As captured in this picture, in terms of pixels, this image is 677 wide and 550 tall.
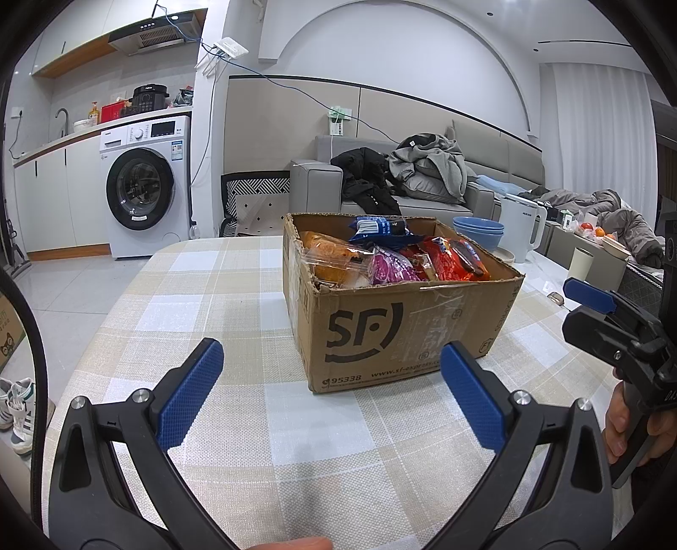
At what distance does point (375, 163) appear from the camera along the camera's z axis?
1.78 metres

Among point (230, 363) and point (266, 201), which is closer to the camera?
point (230, 363)

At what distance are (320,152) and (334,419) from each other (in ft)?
6.51

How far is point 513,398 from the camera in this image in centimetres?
6.1

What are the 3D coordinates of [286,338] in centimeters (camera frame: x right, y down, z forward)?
(-5.2, 7.7, 28.0)

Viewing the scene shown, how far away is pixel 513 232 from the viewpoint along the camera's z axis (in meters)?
0.88

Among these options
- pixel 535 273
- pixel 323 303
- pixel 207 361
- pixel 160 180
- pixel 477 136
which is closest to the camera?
pixel 207 361

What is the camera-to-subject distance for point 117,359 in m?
0.20

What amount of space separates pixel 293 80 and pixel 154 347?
207.8 cm

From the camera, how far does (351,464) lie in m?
0.15

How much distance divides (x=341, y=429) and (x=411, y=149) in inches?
90.29

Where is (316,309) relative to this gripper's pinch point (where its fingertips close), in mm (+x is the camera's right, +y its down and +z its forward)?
(-11, -9, 38)

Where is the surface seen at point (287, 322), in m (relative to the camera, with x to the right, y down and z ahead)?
(-0.055, 0.064, 0.306)

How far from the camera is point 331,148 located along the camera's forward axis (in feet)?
6.00

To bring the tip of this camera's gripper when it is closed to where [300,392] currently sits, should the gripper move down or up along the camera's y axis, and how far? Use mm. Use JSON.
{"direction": "down", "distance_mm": 75}

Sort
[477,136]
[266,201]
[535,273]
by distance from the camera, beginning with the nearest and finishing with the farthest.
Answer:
1. [535,273]
2. [266,201]
3. [477,136]

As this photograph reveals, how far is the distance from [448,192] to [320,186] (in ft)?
4.20

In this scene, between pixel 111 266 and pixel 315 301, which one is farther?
pixel 111 266

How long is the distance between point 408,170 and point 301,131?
0.94 m

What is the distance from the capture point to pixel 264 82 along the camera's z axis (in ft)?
5.09

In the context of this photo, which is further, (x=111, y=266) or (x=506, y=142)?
(x=506, y=142)

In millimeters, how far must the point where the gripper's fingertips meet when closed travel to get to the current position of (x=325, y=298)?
38

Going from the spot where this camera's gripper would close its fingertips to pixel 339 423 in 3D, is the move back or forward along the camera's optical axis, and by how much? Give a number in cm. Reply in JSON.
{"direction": "forward", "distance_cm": 5.5}

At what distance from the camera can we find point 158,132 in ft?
3.71

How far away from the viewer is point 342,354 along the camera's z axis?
0.19 metres

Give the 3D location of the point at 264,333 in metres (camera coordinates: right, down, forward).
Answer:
(-0.079, 0.073, 0.283)

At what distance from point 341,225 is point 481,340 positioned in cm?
20.8
